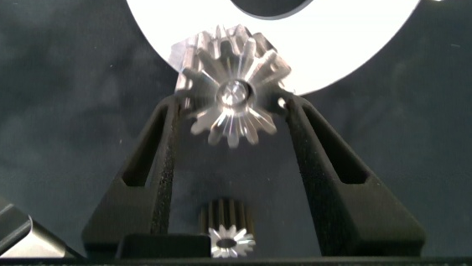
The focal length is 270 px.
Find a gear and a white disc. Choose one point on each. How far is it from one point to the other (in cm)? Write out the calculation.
Gear: at (234, 71), depth ~ 11.4 cm
White disc: at (327, 39), depth ~ 13.5 cm
Offset in the image plane ~ 5.2 cm
Depth offset = 13.5 - 11.4 = 2.1 cm
Distance = sqrt(offset in the image plane**2 + depth offset**2) = sqrt(5.2**2 + 2.1**2) = 5.6 cm
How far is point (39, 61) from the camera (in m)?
0.15
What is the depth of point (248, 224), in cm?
19.9
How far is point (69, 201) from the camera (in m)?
0.21
